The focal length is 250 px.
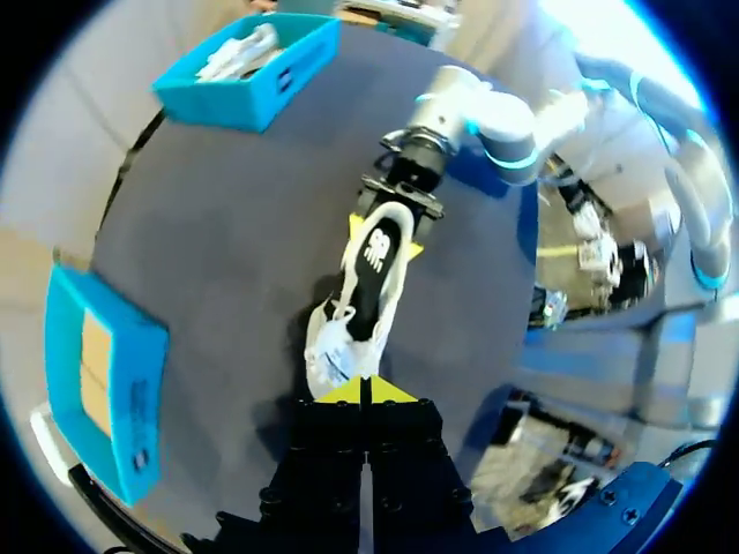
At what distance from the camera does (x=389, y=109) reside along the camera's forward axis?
1.472 feet

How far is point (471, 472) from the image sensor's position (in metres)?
0.360

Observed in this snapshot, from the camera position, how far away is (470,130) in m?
0.335

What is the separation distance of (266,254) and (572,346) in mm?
816

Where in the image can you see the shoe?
(335,341)

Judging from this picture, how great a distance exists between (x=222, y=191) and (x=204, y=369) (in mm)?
311

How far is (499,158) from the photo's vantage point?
1.090ft

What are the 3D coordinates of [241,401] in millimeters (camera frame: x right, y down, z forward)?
(-201, 189, 321)

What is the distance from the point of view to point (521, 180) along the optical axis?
0.359 metres

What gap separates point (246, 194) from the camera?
369 millimetres

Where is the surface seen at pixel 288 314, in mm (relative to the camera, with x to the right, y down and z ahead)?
(-121, 48, 356)

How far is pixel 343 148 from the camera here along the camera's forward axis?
0.413m

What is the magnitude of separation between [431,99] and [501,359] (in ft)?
1.578

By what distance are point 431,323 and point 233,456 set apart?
1.391 ft

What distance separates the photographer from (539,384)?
0.598 meters

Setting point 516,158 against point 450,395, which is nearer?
point 516,158

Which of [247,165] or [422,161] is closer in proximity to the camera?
[422,161]

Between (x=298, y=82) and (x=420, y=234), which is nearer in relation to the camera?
(x=420, y=234)
